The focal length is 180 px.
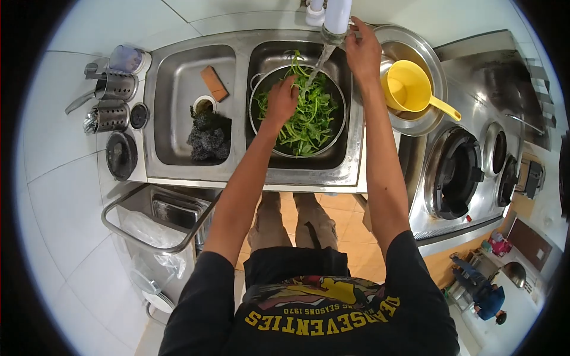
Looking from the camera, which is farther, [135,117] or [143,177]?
[143,177]

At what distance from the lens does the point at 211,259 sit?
20.8 centimetres

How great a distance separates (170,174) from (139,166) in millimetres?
161

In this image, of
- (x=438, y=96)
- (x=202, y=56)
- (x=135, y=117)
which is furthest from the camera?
(x=202, y=56)

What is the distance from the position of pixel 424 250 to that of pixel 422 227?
1.287m

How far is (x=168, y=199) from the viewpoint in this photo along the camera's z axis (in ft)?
2.541

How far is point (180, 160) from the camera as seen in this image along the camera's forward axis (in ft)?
1.940

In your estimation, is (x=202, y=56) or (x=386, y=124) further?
(x=202, y=56)

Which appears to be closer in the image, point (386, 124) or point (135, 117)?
point (386, 124)

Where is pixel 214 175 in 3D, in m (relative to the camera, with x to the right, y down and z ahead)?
(-0.264, -0.005, 0.553)

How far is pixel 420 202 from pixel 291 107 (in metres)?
0.580

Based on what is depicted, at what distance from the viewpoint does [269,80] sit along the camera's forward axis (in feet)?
1.747

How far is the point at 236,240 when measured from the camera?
0.266 metres

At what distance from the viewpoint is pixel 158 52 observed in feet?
1.257

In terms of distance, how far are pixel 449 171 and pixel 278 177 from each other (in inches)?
23.76

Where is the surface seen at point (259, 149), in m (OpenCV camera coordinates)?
(-0.072, -0.056, 0.354)

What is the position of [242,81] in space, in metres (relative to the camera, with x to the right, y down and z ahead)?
(-0.159, -0.285, 0.471)

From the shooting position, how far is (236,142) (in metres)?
0.532

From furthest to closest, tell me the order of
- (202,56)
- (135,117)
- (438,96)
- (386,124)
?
1. (202,56)
2. (135,117)
3. (438,96)
4. (386,124)

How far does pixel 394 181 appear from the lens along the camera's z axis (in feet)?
0.890

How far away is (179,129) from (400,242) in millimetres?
785

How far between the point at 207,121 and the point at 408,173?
73.8cm

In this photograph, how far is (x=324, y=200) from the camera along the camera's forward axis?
52.54 inches
